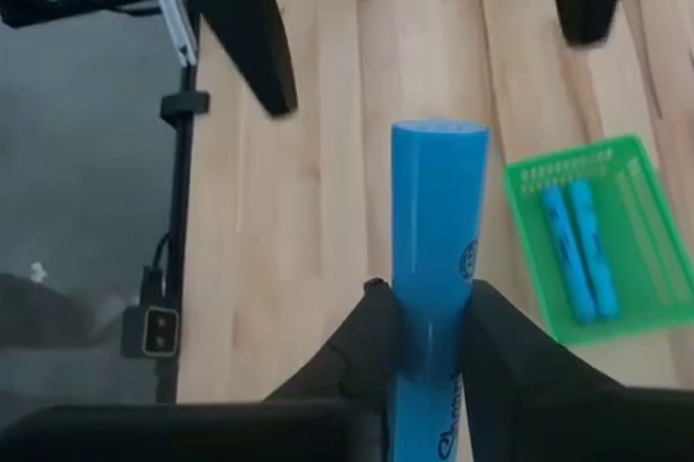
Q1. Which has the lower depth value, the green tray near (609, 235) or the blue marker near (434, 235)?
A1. The blue marker

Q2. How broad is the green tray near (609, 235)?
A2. 11.6 cm

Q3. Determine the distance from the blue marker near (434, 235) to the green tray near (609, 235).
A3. 38.0 cm

